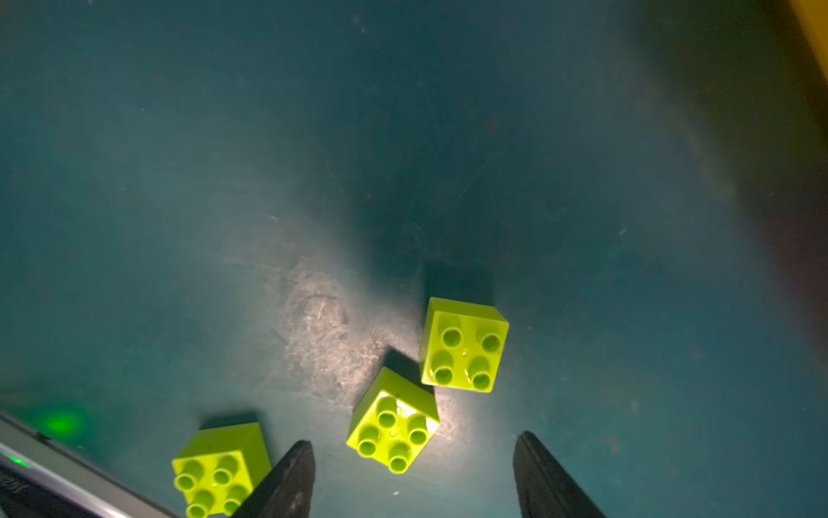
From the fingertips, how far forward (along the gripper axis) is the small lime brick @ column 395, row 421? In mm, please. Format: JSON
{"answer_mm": 25}
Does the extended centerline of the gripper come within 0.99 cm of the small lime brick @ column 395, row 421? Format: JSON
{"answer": false}
